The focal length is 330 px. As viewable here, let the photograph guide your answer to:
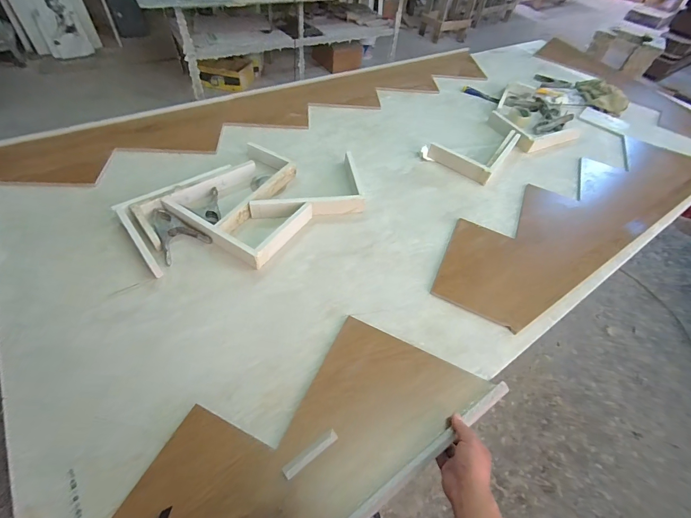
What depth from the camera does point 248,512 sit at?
49.0 centimetres

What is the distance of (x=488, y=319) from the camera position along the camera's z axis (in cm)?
74.0

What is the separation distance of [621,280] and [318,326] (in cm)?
203.1

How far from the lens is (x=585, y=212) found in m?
1.038

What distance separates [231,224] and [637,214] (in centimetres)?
126.4

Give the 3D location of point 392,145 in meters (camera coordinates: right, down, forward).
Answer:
(0.165, -0.398, 1.143)

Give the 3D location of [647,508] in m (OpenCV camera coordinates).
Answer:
(1.254, 1.035, 1.347)

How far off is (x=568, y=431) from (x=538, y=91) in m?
1.571

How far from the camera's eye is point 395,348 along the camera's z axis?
0.676 metres

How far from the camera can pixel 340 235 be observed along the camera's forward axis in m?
0.845

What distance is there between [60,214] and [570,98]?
1991 mm

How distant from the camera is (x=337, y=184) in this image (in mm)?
985

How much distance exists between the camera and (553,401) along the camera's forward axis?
1.569 metres

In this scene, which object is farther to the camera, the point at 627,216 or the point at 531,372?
the point at 531,372

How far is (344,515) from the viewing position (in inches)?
19.56

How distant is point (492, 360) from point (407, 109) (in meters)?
1.015

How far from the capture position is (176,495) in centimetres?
48.9

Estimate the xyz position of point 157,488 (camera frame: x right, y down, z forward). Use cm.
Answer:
(-28.2, 34.4, 49.0)

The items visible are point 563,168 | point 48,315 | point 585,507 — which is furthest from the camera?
point 585,507

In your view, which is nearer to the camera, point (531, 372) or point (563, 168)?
point (563, 168)

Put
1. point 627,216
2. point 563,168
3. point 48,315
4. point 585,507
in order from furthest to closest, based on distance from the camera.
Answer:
point 585,507 > point 563,168 > point 627,216 > point 48,315

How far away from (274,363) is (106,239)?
0.504 meters
